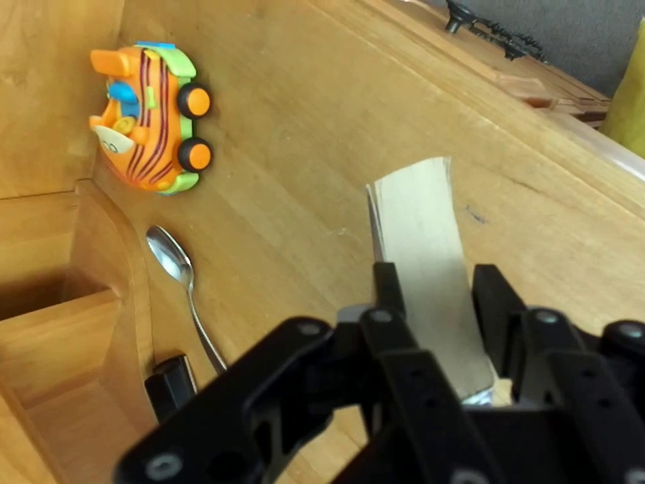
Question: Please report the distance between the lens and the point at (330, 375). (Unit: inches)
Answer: 4.6 inches

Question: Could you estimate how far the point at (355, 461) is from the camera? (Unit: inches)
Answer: 3.3 inches

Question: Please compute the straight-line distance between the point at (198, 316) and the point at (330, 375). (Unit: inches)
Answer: 15.2 inches

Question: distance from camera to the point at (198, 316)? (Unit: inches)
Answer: 19.0 inches

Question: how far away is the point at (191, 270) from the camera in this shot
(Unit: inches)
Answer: 18.3 inches

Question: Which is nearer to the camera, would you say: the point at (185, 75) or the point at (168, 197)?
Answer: the point at (185, 75)

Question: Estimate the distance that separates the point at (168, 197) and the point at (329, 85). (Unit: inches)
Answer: 8.4 inches

